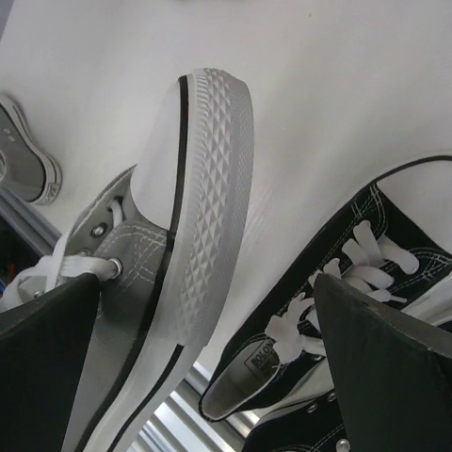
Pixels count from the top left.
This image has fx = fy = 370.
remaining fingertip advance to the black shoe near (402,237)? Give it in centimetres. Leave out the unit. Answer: 6.4
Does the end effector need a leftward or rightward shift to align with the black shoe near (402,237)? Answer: right
